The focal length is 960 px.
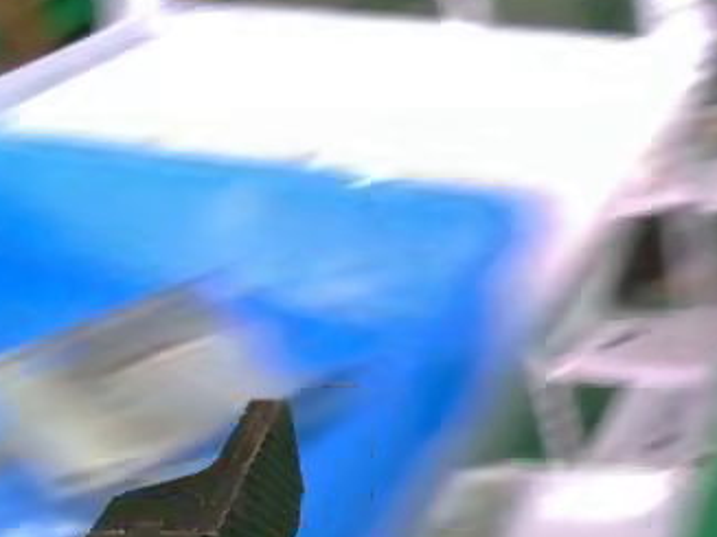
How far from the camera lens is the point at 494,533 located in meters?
0.868

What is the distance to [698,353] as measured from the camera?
1.587m

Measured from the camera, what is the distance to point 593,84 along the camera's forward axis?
2.195 feet

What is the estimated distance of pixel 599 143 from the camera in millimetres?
582

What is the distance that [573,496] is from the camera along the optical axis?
88.8 centimetres

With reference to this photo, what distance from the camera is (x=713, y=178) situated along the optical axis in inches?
55.90
